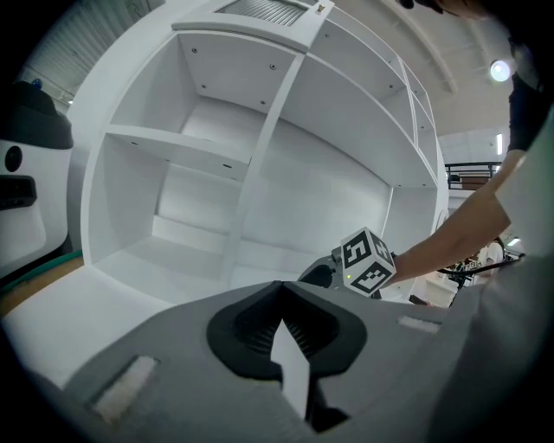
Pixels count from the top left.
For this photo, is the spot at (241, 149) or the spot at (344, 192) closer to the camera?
The spot at (241, 149)
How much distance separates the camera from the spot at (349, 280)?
Approx. 168 mm
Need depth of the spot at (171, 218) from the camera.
Approx. 339 mm
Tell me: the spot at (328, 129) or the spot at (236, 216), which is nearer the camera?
The spot at (236, 216)
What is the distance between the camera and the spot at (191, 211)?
Approx. 356 mm
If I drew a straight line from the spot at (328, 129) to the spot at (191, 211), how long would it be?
Approx. 509 mm
